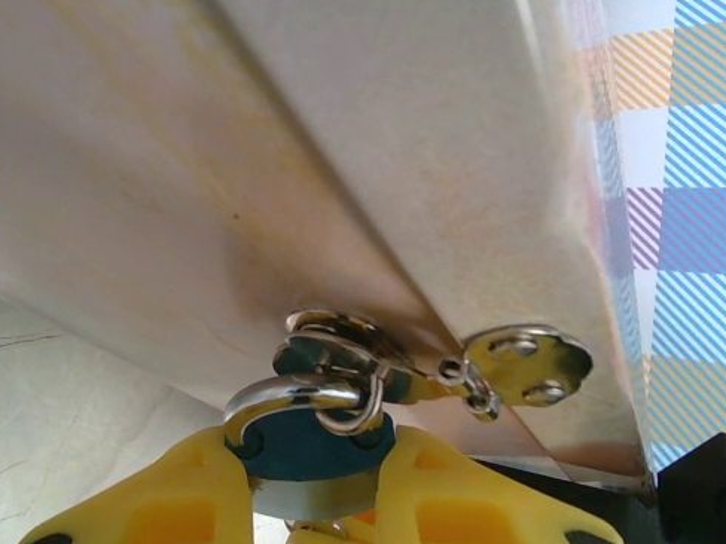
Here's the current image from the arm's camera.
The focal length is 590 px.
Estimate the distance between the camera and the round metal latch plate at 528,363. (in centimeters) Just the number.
7.1
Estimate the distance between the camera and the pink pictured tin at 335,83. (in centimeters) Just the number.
4.1
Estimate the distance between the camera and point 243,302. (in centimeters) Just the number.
7.9
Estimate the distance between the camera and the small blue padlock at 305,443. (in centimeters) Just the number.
8.2
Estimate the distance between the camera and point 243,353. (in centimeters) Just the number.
9.8
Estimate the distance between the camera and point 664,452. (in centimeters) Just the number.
62.2
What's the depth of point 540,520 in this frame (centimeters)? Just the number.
6.7
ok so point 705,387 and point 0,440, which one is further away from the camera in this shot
point 705,387
